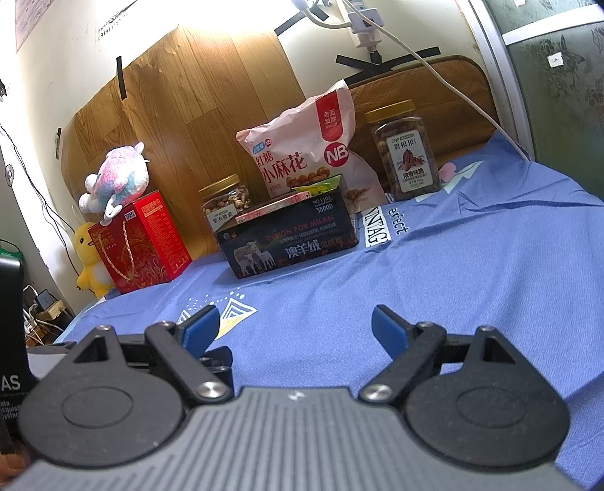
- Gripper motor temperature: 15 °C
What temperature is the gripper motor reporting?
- The gripper motor is reporting 15 °C.
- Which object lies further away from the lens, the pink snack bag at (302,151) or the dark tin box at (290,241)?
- The pink snack bag
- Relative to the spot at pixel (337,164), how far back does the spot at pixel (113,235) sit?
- 96 mm
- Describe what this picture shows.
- A gripper with two dark jaws with blue tips faces a blue-covered surface holding snack jars, a pink bag, boxes and plush toys, with wooden panels leaning against the wall behind.
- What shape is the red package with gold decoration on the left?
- Rectangular, like a box.
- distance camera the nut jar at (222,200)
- 538 mm
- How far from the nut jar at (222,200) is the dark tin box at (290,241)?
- 209 mm
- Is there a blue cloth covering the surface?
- Yes, a blue cloth covers the surface.
